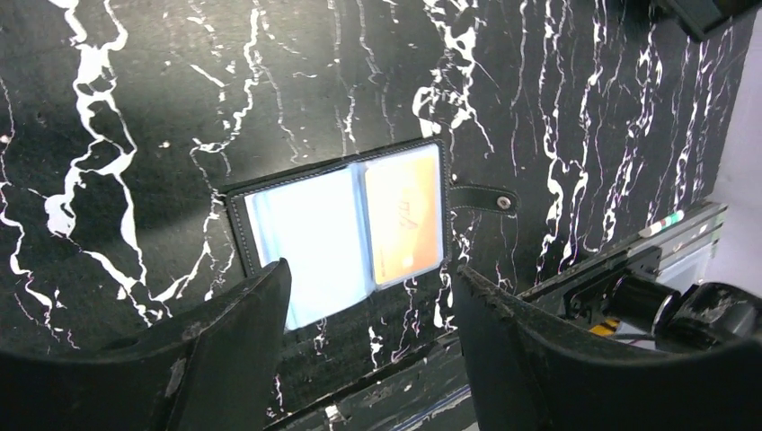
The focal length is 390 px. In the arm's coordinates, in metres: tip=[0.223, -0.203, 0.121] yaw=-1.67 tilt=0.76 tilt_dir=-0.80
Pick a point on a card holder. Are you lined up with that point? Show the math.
Card holder: pixel (345, 215)
Going straight down, the gripper lands at: (284, 204)
Gap right in the image ≈ 0.038 m
Gap up in the image ≈ -0.012 m
Image right, in the arm's axes = (cos(yaw), sin(yaw)) = (cos(-1.67), sin(-1.67)) = (-0.099, -0.995)
Image up, in the arm's axes = (-sin(yaw), cos(yaw)) = (0.995, -0.099)
Move = gap right × image right + gap up × image up = 0.038 × (-0.099, -0.995) + (-0.012) × (0.995, -0.099) = (-0.016, -0.037) m
New position = tip + move = (0.223, -0.203) + (-0.016, -0.037) = (0.207, -0.240) m
Distance to move = √((-0.016)² + (-0.037)²) = 0.040 m
Lined up (within 0.02 m)? 0.040 ≥ 0.02, so no
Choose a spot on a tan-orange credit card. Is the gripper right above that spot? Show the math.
Tan-orange credit card: pixel (401, 181)
Going straight down, the gripper lands at: (284, 204)
Gap right in the image ≈ 0.081 m
Gap up in the image ≈ 0.004 m
Image right, in the arm's axes = (cos(yaw), sin(yaw)) = (cos(-1.67), sin(-1.67)) = (-0.099, -0.995)
Image up, in the arm's axes = (-sin(yaw), cos(yaw)) = (0.995, -0.099)
Move = gap right × image right + gap up × image up = 0.081 × (-0.099, -0.995) + 0.004 × (0.995, -0.099) = (-0.004, -0.081) m
New position = tip + move = (0.223, -0.203) + (-0.004, -0.081) = (0.219, -0.284) m
Distance to move = √((-0.004)² + (-0.081)²) = 0.081 m
Lined up (within 0.02 m)? 0.081 ≥ 0.02, so no
